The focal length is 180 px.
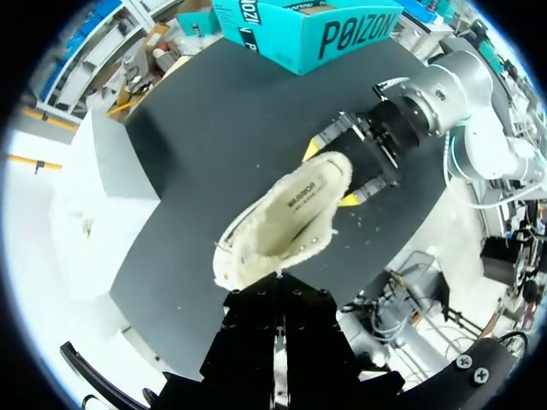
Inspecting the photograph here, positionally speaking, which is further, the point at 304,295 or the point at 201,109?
the point at 201,109

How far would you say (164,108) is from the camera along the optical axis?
1.016 ft

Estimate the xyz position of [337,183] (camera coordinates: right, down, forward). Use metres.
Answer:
(0.091, -0.042, 0.271)

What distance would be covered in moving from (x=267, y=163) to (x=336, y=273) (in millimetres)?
222

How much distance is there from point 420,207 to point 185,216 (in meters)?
0.455

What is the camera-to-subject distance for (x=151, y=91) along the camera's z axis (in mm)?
314

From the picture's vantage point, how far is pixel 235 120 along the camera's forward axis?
30.0 centimetres

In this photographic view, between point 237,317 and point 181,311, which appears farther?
point 181,311

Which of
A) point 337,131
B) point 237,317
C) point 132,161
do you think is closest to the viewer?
point 237,317

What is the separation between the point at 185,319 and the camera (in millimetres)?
300

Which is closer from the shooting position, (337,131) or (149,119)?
(337,131)

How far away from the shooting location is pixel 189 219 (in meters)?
0.301

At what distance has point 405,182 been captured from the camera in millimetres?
281

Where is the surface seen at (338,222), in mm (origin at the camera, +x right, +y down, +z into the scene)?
(99, 20, 287)

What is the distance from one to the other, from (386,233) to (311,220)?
147mm

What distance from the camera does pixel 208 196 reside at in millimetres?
300

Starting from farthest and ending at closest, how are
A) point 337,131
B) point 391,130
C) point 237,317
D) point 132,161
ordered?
point 132,161
point 337,131
point 391,130
point 237,317

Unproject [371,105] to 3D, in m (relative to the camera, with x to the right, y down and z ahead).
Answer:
(0.186, -0.211, 0.285)

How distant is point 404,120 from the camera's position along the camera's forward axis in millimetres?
166

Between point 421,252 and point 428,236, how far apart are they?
0.979 feet

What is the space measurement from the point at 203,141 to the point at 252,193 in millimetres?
142

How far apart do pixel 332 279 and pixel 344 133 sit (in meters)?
0.258

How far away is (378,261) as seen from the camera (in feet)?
0.928
